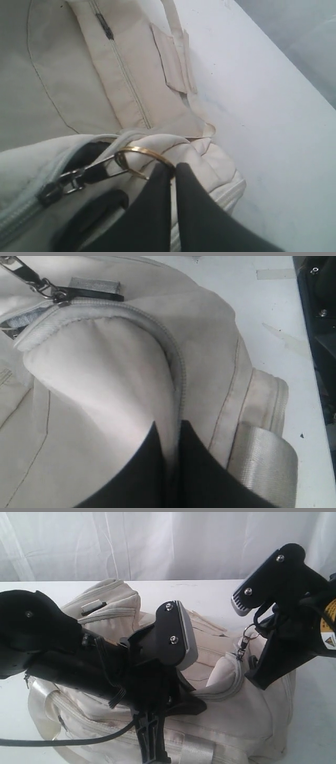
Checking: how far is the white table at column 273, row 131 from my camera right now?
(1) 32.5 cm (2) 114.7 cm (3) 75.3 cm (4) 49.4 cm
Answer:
(4)
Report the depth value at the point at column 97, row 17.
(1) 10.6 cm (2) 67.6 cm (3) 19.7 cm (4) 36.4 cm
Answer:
(4)
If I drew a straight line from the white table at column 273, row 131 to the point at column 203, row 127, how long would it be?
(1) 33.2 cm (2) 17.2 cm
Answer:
(2)
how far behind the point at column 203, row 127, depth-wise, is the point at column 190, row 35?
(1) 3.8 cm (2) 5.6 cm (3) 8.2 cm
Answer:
(3)
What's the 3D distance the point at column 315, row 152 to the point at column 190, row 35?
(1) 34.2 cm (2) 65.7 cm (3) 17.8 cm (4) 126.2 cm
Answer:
(1)
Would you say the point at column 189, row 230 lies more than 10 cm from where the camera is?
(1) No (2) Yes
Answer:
(1)
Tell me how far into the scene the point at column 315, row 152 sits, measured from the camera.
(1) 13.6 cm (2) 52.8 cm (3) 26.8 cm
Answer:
(2)
